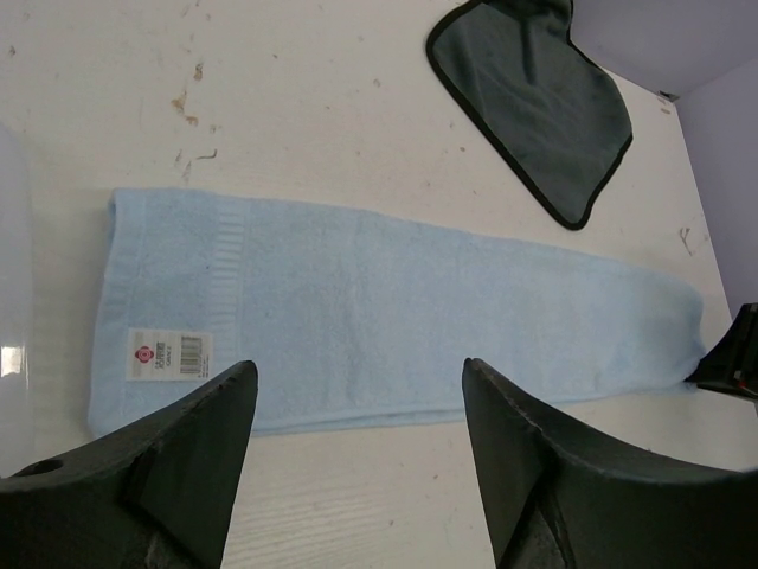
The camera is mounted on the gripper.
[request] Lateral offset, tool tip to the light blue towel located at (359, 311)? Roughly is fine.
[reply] Left 12 mm
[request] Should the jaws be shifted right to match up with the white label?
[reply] No
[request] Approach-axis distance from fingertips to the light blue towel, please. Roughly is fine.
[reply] 145 mm
